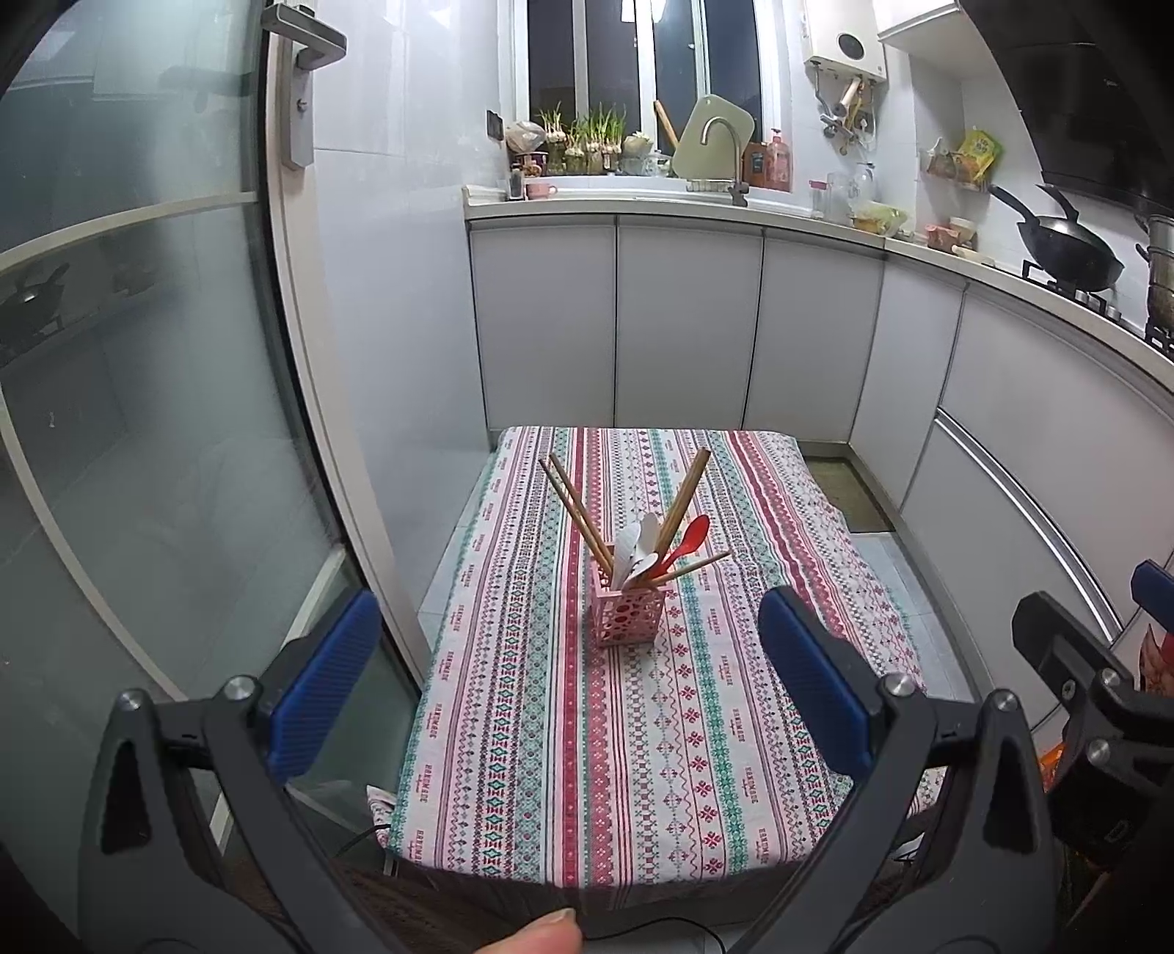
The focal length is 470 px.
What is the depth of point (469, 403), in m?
1.157
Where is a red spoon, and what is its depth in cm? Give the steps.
Pixel: (695, 534)
Edge pixels: (661, 574), (710, 518)
Span in the image = sqrt((710 - 661)^2 + (574 - 518)^2) = 74 px
Real span ≈ 7.2 cm
Depth = focal length * real span / span in the image = 470 * 7.2 / 74 = 45.7 cm
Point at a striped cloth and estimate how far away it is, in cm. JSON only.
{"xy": [564, 763], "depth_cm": 36.7}
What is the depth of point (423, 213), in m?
0.791
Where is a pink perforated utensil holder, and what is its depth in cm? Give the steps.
Pixel: (625, 617)
Edge pixels: (590, 604), (663, 606)
Span in the image = sqrt((663 - 590)^2 + (606 - 604)^2) = 73 px
Real span ≈ 7.3 cm
Depth = focal length * real span / span in the image = 470 * 7.3 / 73 = 47.0 cm
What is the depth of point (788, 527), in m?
0.653
